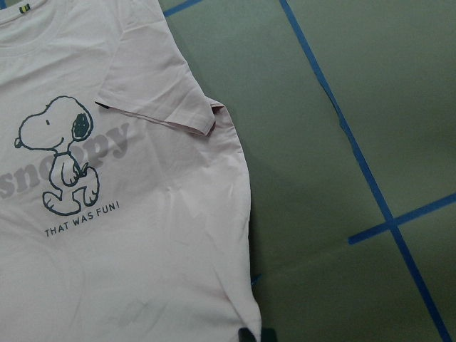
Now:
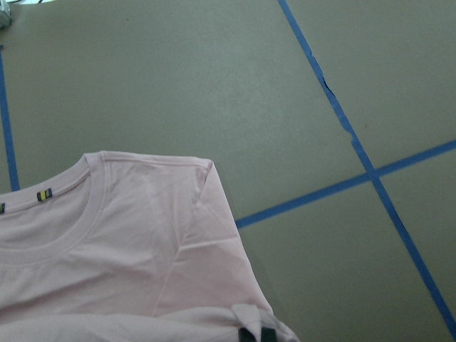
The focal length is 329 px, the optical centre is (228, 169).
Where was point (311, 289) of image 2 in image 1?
[215, 48]
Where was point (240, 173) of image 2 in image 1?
out of view
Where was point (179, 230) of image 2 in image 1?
[122, 20]
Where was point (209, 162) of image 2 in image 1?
out of view
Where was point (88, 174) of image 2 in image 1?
out of view
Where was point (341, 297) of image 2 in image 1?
[237, 51]
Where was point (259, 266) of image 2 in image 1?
[180, 37]
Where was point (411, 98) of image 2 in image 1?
out of view
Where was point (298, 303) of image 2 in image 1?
[206, 58]
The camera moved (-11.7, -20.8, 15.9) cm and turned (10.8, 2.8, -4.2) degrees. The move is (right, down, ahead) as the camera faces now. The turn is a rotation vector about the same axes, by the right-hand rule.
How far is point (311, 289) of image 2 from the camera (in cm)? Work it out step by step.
In image 1: (215, 48)
Lens distortion: small
Corrected for the turn = (215, 48) rotated by (-10.8, -2.8, 4.2) degrees = (206, 113)
Shift in y = 113 - 289 = -176 px
Pixels from centre = 113 - 169 = -56 px
Depth = (focal length * move down - pixels from centre * move ahead) / shift = (329 * (-20.8) - (-56) * 15.9) / (-176) = (-6843.2 - (-890.4)) / (-176) = -5952.8 / (-176) = 33.8 cm
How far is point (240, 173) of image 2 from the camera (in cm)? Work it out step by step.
In image 1: out of view, so can't triangulate
Depth by eye ≈ 38.3 cm
